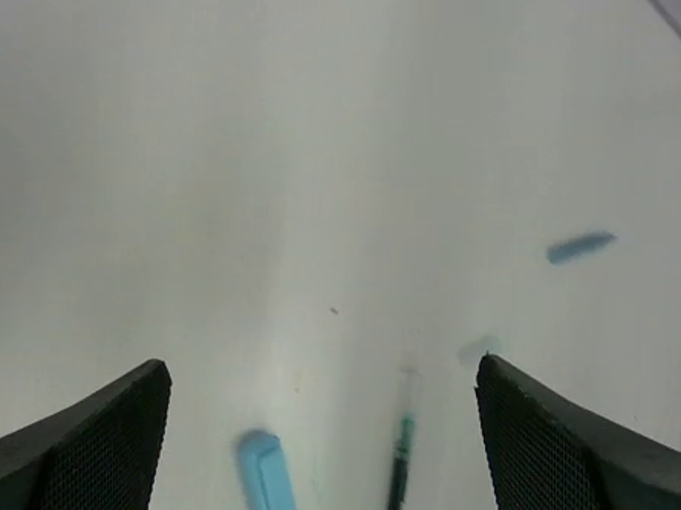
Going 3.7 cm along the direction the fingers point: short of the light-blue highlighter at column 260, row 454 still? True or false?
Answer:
True
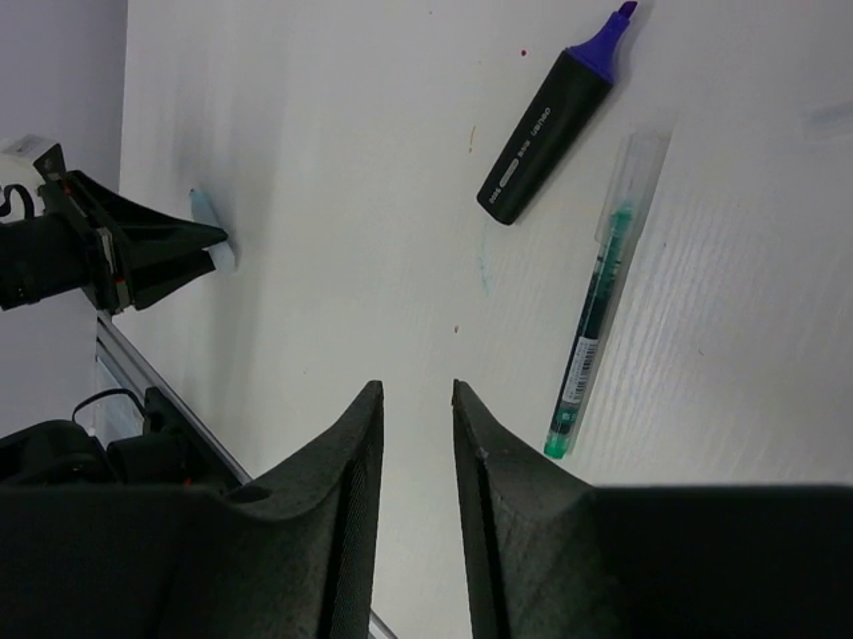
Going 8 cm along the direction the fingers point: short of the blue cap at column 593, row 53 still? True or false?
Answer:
True
